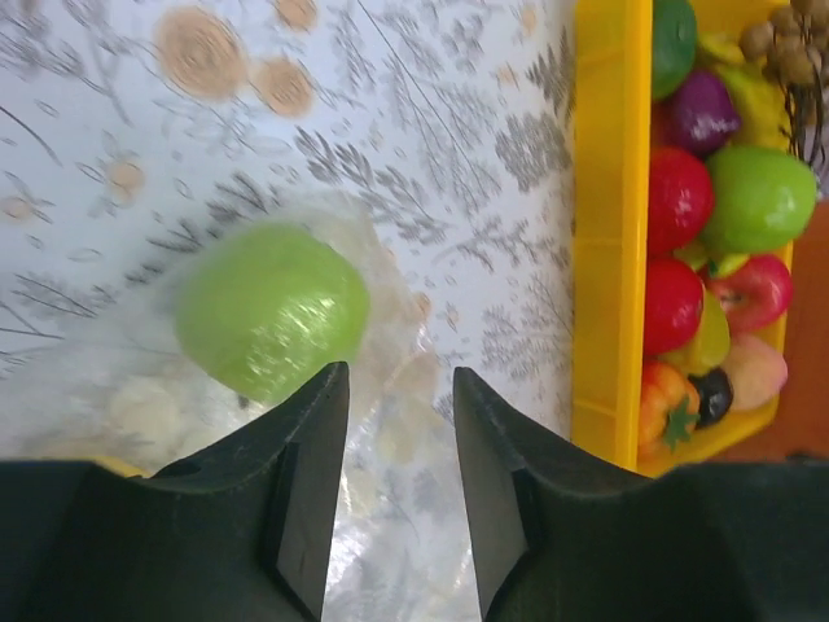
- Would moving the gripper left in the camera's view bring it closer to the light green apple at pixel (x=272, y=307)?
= yes
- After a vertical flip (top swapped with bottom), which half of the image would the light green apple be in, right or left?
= left
